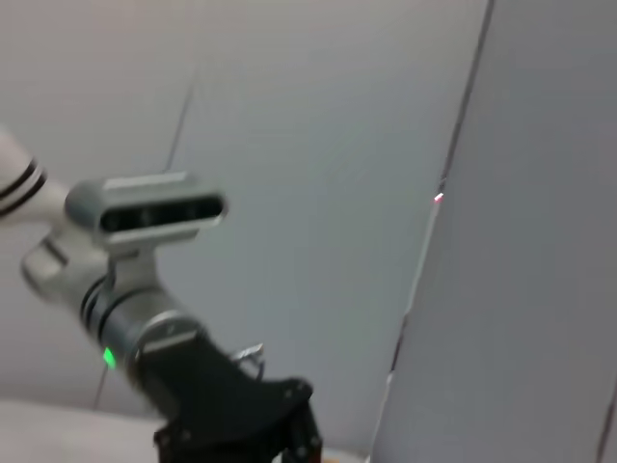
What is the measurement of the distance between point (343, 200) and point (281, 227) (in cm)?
10.9

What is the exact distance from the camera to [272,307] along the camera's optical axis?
2.828 ft

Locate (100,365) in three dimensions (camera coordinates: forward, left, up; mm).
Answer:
(765, 278, -172)

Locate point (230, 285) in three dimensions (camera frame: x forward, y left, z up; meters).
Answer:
(0.834, 0.120, -0.075)

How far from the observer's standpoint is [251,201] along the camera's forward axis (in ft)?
2.736

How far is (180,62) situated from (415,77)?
36.4 cm

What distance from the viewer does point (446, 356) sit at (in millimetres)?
836

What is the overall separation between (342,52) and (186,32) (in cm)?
22.9

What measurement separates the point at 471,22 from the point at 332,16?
0.813ft

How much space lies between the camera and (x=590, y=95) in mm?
687

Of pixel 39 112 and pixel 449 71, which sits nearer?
pixel 39 112

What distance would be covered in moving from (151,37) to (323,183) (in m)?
0.309

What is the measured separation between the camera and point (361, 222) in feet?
2.974

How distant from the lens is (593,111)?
0.679 meters

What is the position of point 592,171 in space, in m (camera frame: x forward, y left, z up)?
(0.660, -0.310, 0.069)

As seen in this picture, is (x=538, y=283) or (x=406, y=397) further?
(x=406, y=397)

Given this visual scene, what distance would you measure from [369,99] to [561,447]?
0.538 meters

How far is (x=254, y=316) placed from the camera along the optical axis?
852 mm

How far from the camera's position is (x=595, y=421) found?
1.892ft

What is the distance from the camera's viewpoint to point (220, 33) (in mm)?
795
